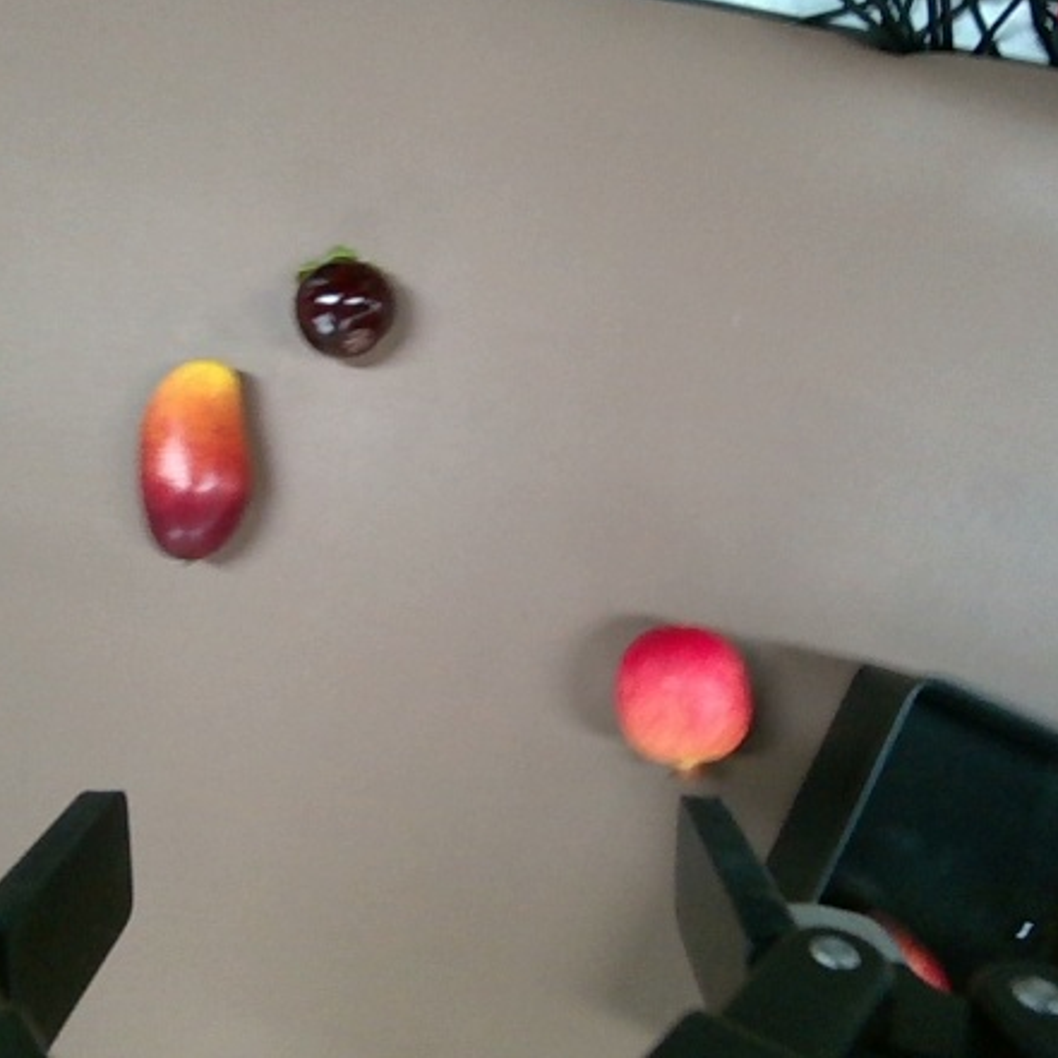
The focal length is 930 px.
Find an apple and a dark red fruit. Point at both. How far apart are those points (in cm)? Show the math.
Apple: pixel (680, 687), depth ≈ 50.0 cm
Dark red fruit: pixel (344, 303), depth ≈ 53.9 cm
Difference across the image ≈ 28.3 cm
Depth difference = 53.9 - 50.0 = 3.9 cm
Straight-line distance = √(difference across the image² + depth difference²) = √(28.3² + 3.9²) = 28.6 cm
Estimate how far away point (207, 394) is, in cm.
55.3
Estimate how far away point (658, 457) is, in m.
0.570
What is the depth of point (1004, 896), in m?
0.549
